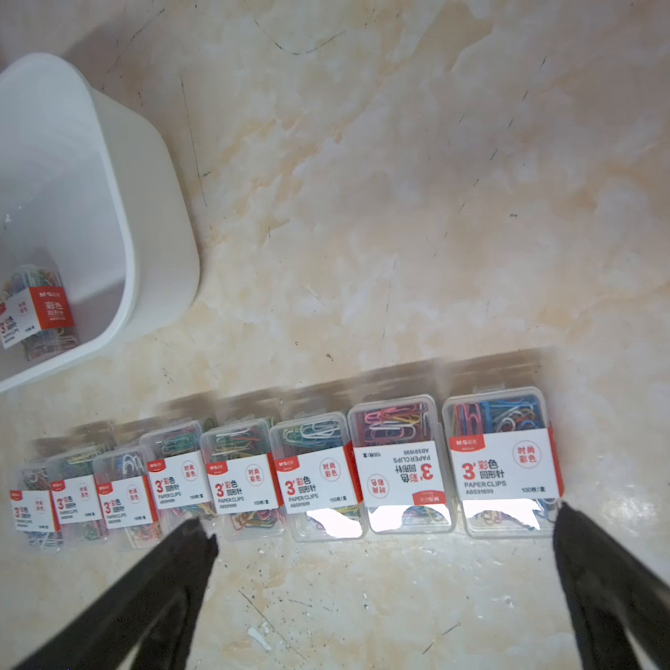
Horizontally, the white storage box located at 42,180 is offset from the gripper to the left.
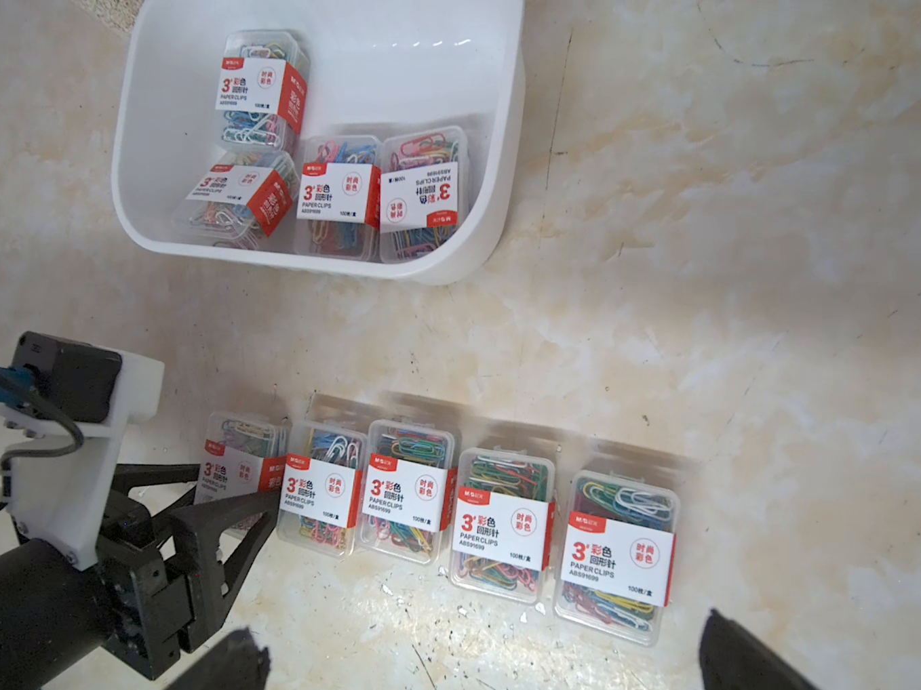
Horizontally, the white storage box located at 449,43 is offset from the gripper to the left.
